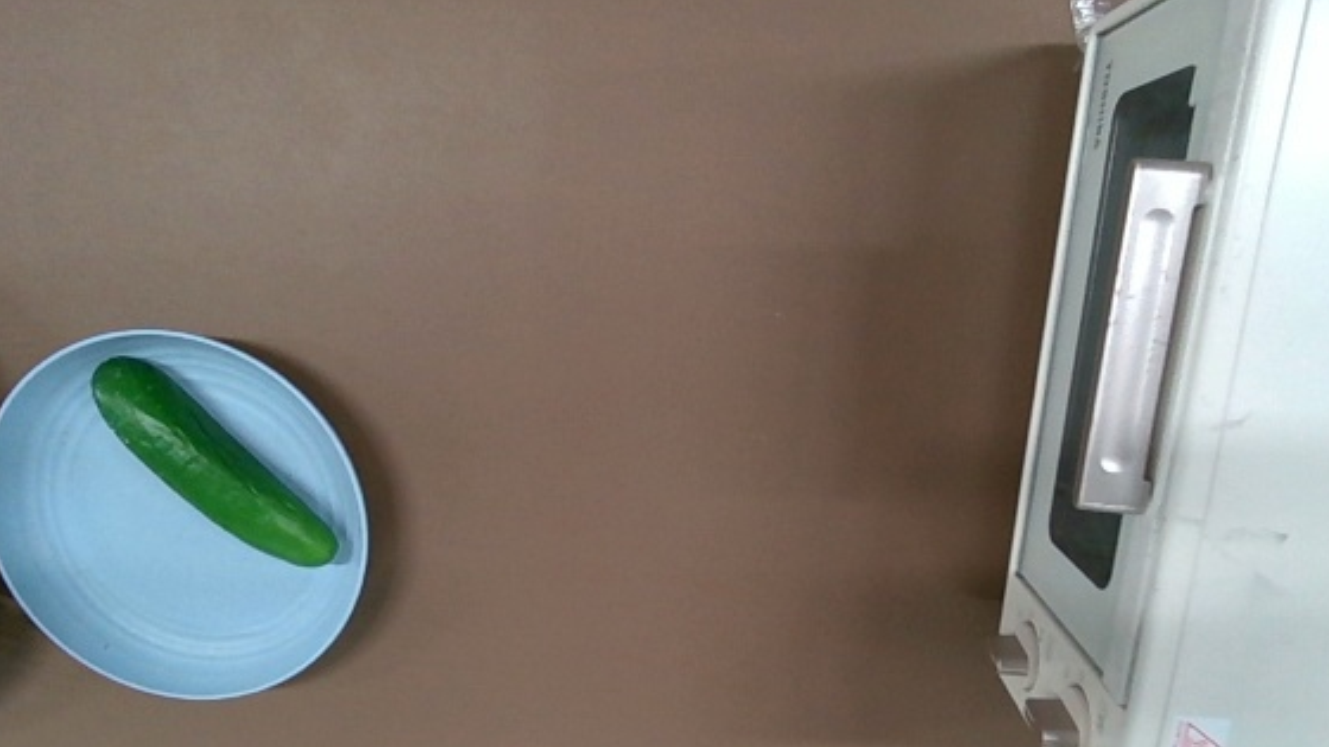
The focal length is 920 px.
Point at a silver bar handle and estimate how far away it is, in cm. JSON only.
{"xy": [1166, 186], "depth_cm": 32.9}
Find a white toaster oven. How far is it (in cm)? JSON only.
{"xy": [1232, 648], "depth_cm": 35.1}
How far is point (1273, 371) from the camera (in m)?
0.325
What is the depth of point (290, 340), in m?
0.533
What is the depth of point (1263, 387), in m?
0.326
